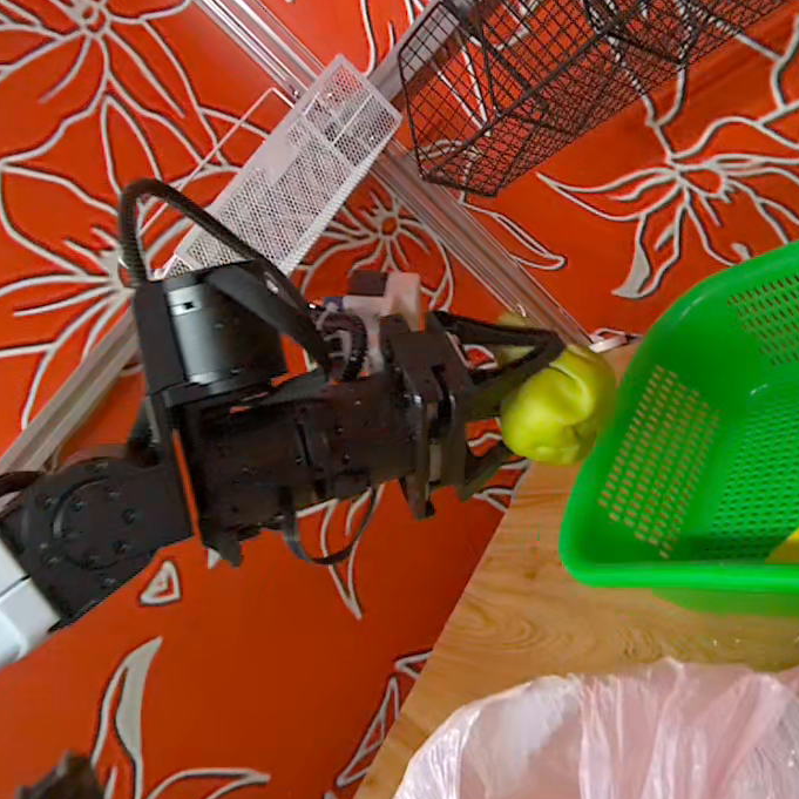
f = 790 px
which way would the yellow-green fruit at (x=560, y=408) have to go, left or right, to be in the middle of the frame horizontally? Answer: left
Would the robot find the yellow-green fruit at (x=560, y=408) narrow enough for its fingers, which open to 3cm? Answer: No.
